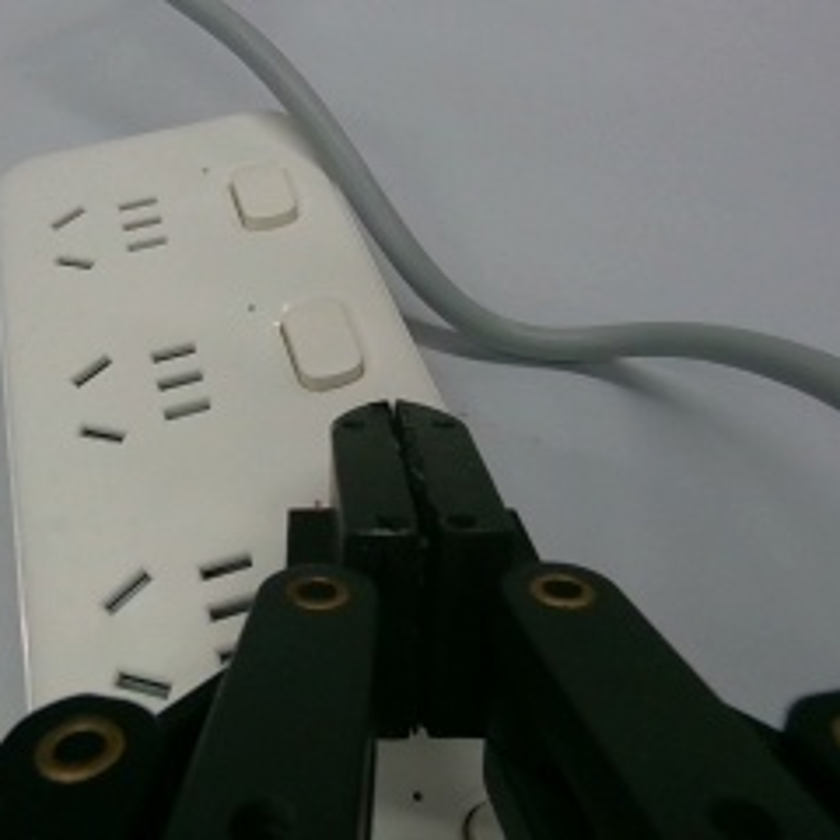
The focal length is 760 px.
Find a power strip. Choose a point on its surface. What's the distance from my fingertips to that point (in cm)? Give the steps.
Where the fingertips would meet: pixel (384, 463), depth ≈ 11.2 cm
Power strip: pixel (204, 334), depth ≈ 13.3 cm
Ahead = object depth − fingertip depth = 13.3 − 11.2 = 2.1 cm
Right of the fingertips ≈ -3.0 cm
Down from the fingertips ≈ -2.1 cm
Straight-line distance = √(ahead² + right² + down²) = √(2.1² + (-3.0)² + (-2.1)²) = 4.2 cm
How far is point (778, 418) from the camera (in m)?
0.153
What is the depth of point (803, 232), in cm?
18.4
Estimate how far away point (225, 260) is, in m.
0.143
